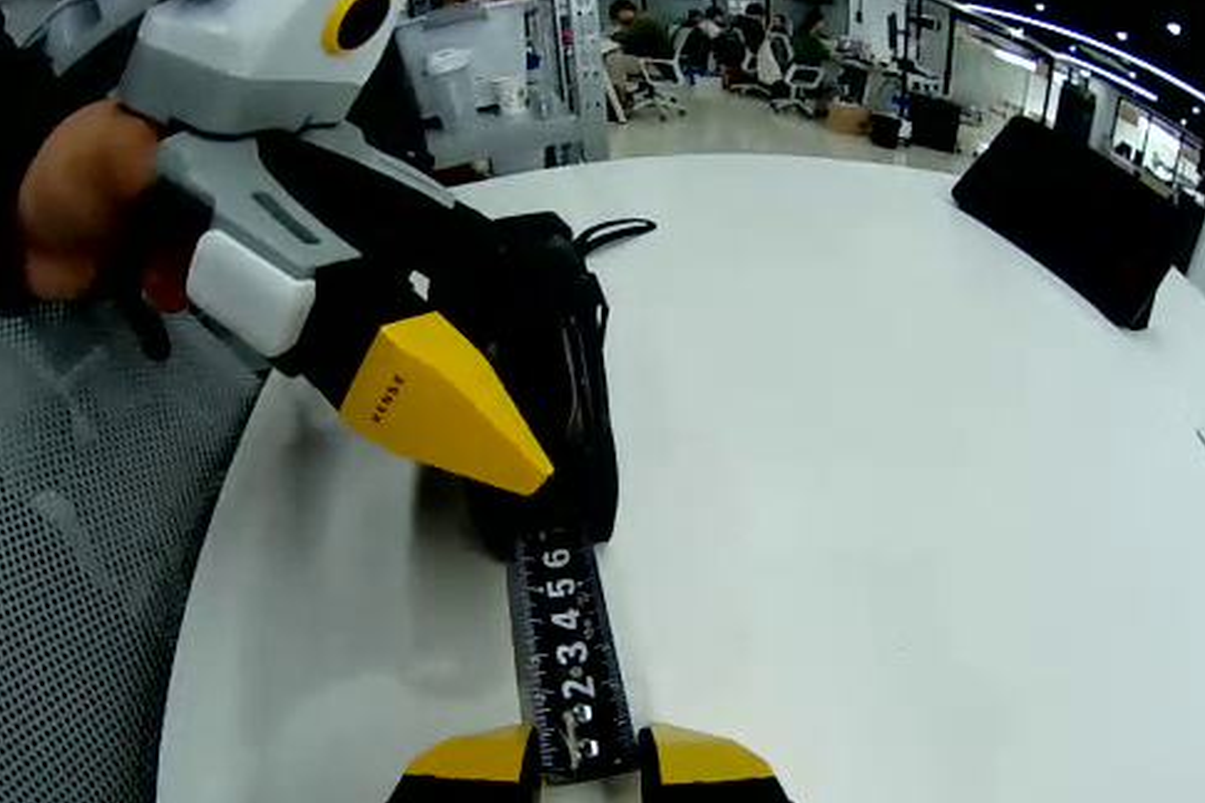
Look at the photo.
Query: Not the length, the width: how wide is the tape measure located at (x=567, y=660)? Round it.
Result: The width of the tape measure located at (x=567, y=660) is 2 centimeters.
